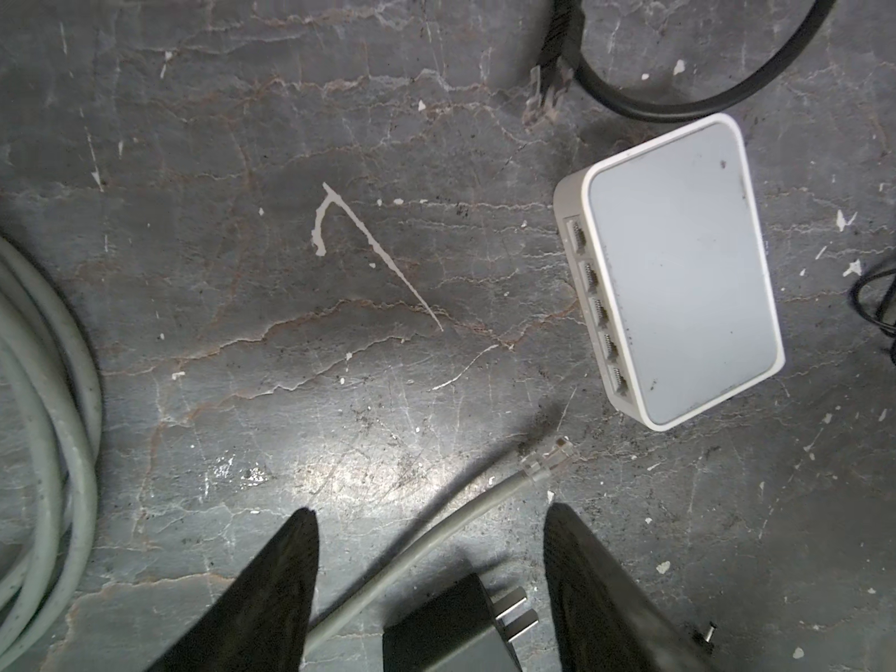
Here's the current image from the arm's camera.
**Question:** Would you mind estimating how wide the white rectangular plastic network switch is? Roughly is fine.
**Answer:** Close to 0.07 m.

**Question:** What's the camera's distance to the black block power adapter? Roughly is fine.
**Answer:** 0.16 m, roughly.

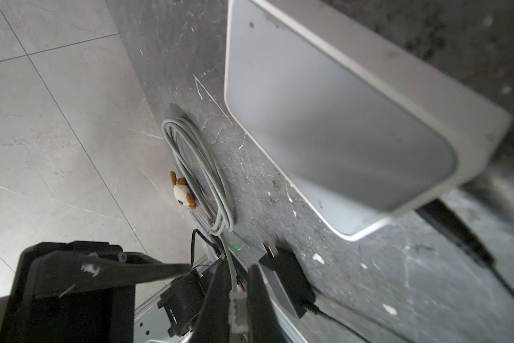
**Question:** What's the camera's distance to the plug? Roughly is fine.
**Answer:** 0.07 m, roughly.

